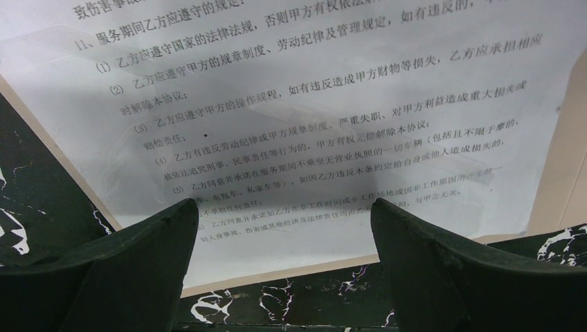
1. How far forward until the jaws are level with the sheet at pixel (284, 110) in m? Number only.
0.013
